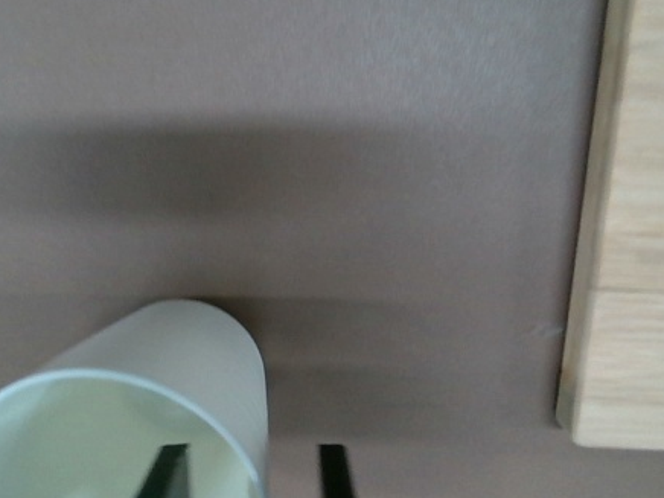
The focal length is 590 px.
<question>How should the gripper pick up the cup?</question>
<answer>Gently, without squeezing the sides.</answer>
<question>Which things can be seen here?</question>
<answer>A pale cup, a light wooden piece and two dark gripper tips are in view.</answer>
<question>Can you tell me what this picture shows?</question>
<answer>It is a close view from above of a grey-brown surface, with a pale open cup at the lower left and a light wooden piece along the right edge.</answer>
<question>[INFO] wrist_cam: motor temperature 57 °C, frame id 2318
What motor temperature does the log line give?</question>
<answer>57 °C</answer>
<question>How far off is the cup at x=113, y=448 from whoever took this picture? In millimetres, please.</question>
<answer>The camera is 183 mm from the cup at x=113, y=448.</answer>
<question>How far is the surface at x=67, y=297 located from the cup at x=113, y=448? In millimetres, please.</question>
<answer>Roughly 55 mm in a straight line.</answer>
